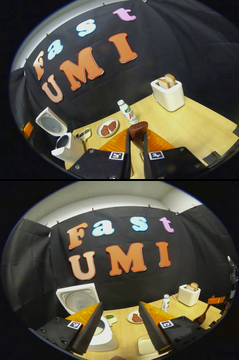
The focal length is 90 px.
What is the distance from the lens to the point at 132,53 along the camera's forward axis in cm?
66.7

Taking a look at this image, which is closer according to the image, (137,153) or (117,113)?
(137,153)

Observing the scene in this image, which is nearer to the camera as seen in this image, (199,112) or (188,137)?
(188,137)

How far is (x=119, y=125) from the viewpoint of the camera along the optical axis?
1.835 feet

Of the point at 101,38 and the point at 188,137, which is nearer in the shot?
the point at 188,137

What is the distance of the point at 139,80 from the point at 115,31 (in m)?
0.557

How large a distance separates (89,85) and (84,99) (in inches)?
6.41

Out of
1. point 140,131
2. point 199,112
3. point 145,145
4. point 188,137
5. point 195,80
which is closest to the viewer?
point 145,145

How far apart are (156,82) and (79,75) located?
2.031ft

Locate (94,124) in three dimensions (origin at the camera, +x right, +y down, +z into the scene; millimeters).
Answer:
(-252, 376, 741)

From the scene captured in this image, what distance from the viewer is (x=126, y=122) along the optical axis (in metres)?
0.557

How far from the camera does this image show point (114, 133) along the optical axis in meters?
0.499

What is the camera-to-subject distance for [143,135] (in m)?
0.109

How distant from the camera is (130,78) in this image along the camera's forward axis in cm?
73.2

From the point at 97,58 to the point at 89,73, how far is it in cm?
15.7

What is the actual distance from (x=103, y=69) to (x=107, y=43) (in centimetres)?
24.8

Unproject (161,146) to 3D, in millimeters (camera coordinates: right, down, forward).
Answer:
(45, 77, 71)

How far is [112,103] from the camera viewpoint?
0.796 meters

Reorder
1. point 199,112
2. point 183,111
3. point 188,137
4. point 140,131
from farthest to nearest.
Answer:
point 183,111 → point 199,112 → point 188,137 → point 140,131

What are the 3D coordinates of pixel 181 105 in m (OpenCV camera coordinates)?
(0.337, 0.104, 0.378)

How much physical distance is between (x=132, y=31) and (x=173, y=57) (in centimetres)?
46.8

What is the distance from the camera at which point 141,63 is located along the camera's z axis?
27.44 inches

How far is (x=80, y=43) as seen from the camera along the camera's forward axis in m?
0.608
